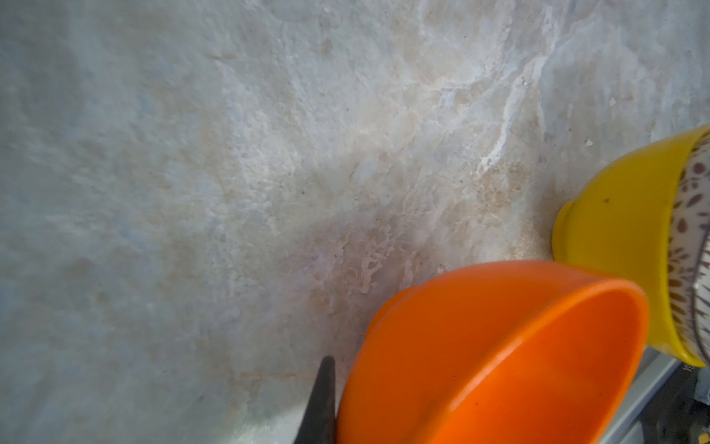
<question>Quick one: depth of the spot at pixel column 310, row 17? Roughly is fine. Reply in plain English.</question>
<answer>Roughly 11cm.</answer>
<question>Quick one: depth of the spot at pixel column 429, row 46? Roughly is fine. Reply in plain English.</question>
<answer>Roughly 13cm.</answer>
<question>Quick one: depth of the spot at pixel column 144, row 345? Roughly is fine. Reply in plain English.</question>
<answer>Roughly 9cm.</answer>
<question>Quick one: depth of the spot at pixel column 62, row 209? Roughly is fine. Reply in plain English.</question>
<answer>Roughly 8cm.</answer>
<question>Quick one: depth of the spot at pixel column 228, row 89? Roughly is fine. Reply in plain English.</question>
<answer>Roughly 10cm.</answer>
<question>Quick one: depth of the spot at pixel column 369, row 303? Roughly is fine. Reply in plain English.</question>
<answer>Roughly 12cm.</answer>
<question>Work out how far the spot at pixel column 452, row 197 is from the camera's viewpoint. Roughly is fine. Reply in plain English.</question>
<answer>Somewhere near 14cm.</answer>
